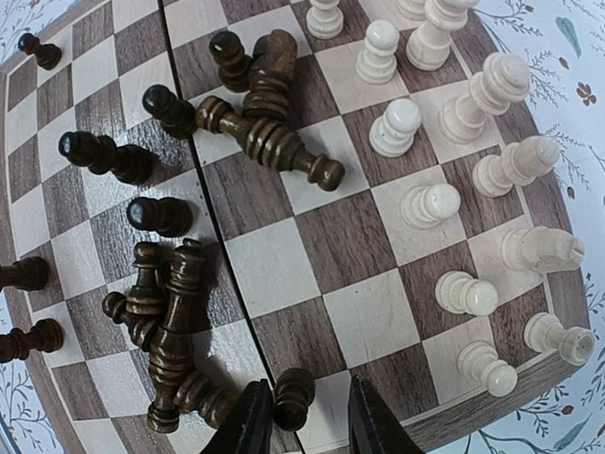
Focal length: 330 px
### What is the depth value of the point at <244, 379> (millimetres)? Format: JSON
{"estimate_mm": 117}

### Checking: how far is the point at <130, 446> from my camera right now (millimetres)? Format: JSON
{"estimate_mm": 120}

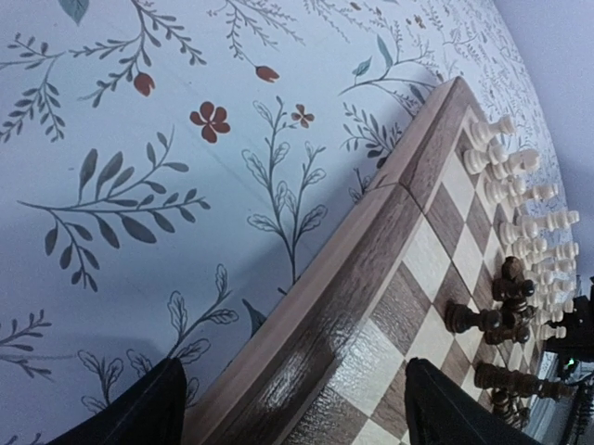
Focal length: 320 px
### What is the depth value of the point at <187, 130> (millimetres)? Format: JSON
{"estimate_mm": 113}

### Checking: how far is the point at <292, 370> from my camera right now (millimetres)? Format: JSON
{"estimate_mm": 96}

